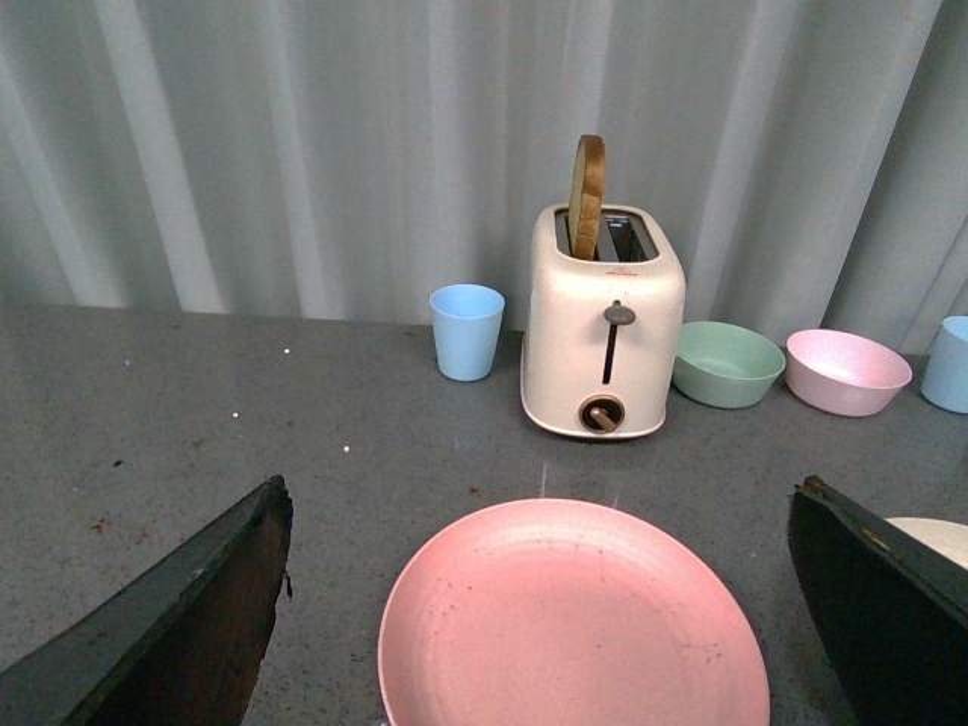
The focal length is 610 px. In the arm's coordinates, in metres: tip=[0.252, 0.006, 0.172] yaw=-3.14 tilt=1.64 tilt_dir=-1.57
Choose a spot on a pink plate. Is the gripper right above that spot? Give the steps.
Pink plate: pixel (575, 620)
Going straight down, the gripper lands: below the image
Gap right in the image ≈ 0.058 m
Gap up in the image ≈ 0.200 m
Image right, in the arm's axes = (cos(yaw), sin(yaw)) = (cos(-3.14), sin(-3.14)) = (-1.000, -0.002)
Image up, in the arm's axes = (-sin(yaw), cos(yaw)) = (0.002, -1.000)
Move = gap right * image right + gap up * image up = 0.058 * (-1.000, -0.002) + 0.200 * (0.002, -1.000) = (-0.058, -0.200) m
Goal = tip + move = (0.252, 0.006) + (-0.058, -0.200) = (0.194, -0.194) m
Distance to move = sqrt((-0.058)^2 + (-0.200)^2) = 0.208 m
Lined up (within 0.02 m)? 0.208 >= 0.02, so no
